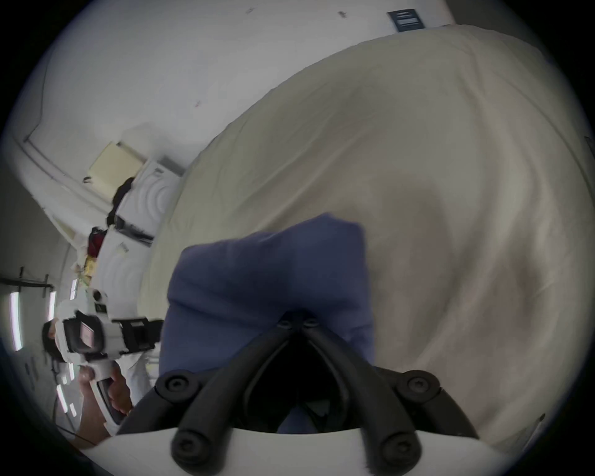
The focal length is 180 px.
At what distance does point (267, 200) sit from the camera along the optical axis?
0.674 feet

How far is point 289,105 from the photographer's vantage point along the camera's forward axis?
33.2 centimetres

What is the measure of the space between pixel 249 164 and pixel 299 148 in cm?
12.0

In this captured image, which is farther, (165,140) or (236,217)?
(165,140)

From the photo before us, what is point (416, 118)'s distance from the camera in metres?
0.119

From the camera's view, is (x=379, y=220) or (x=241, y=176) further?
(x=241, y=176)

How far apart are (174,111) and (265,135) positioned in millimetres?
1146

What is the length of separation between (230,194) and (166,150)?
1462 millimetres

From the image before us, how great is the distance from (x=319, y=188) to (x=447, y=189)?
110 mm

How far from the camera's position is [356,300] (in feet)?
0.326

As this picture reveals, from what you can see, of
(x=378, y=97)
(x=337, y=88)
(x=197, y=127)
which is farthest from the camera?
(x=197, y=127)

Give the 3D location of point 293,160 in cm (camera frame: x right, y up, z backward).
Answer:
(-0.6, 9.8, -21.0)

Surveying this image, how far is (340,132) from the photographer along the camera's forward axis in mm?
178

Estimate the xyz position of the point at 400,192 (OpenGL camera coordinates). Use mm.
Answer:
(75, 33, -111)

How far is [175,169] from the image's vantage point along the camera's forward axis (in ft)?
4.306

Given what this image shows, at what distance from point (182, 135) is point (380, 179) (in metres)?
1.490

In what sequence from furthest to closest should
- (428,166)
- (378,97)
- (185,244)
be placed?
1. (185,244)
2. (378,97)
3. (428,166)

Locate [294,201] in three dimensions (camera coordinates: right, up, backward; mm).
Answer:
(-3, 37, -175)

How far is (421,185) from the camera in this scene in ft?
0.336

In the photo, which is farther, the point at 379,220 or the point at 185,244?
the point at 185,244

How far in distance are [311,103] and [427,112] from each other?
226 millimetres

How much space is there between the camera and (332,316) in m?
0.102

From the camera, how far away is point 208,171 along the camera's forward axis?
1.649ft
